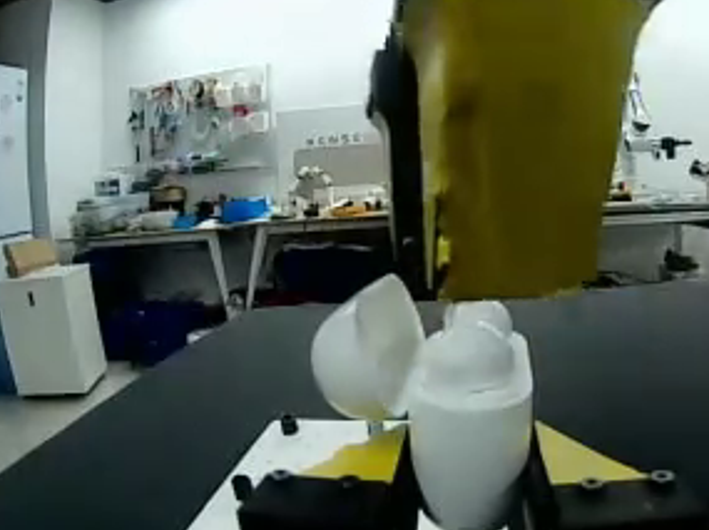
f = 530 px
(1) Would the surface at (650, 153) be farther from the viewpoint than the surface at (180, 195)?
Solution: no
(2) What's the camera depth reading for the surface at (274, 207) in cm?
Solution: 311
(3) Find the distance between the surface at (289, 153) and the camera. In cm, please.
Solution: 321
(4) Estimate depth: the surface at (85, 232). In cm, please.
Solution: 310
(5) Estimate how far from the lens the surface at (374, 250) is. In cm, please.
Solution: 229
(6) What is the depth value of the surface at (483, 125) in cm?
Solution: 6
